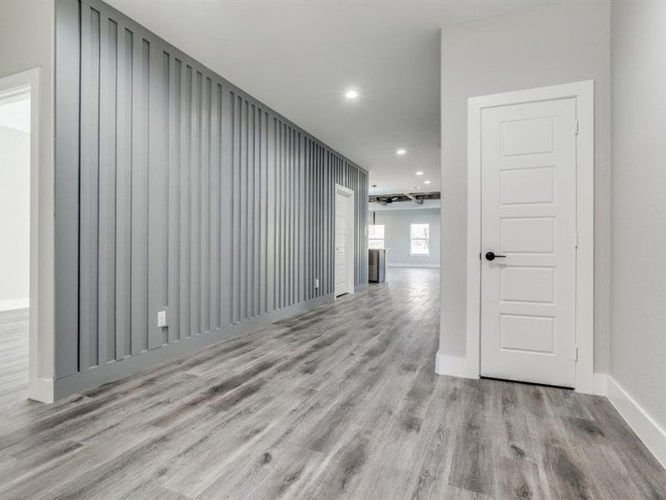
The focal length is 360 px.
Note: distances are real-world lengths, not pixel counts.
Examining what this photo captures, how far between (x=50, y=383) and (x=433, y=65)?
397cm

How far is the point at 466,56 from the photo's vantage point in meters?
2.77

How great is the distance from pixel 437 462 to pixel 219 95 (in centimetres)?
359

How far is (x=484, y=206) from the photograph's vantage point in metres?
2.68

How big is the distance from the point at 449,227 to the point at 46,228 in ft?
9.00

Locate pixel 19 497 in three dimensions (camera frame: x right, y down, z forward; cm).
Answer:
(-121, 95, 136)

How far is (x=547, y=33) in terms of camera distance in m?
2.57

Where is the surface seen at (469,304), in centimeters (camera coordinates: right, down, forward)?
(101, 40, 271)

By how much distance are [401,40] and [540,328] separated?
2.52m

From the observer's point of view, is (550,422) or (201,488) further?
(550,422)

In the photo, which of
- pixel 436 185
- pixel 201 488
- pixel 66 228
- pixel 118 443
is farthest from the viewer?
pixel 436 185

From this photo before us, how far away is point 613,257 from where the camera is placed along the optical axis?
7.82ft

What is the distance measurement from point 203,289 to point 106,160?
4.53 ft

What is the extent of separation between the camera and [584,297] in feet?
8.14

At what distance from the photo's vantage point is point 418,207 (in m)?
16.0

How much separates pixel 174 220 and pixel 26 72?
1342 millimetres

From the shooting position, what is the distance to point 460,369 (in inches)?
108

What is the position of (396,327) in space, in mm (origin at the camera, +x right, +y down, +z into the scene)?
(756, 930, 4364)

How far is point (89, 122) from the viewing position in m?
2.40

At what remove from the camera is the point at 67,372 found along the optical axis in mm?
2263

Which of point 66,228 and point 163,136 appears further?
point 163,136

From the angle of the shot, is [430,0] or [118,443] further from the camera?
[430,0]

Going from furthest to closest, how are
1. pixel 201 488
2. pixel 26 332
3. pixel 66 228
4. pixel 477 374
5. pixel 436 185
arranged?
pixel 436 185
pixel 26 332
pixel 477 374
pixel 66 228
pixel 201 488
